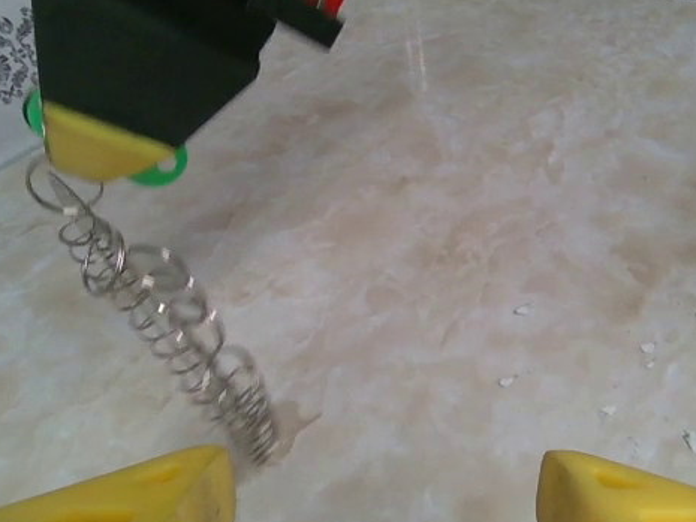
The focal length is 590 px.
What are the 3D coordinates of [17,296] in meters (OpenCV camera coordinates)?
(-0.245, 0.027, 0.448)

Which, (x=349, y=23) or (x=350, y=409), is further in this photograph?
(x=349, y=23)

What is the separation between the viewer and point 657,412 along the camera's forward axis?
0.963 ft

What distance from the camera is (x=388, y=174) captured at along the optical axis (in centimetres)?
46.9

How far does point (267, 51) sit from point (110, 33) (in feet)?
1.770

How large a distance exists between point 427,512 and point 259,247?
22.8 centimetres

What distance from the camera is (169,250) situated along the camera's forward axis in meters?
0.452

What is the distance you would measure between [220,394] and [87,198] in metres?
0.266

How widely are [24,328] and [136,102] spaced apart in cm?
32.5

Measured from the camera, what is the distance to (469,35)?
0.606 metres

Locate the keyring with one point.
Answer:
[168,310]

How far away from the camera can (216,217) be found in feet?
1.544

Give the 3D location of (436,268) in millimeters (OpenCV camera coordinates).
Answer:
(59, 5, 391)

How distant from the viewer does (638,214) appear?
391 millimetres

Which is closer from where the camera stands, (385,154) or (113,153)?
(113,153)

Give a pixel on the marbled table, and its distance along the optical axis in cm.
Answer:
(585, 198), 41.1 cm

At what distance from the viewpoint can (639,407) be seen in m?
0.297

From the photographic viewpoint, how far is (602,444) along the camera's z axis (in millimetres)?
288

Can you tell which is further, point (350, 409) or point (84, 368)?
point (84, 368)
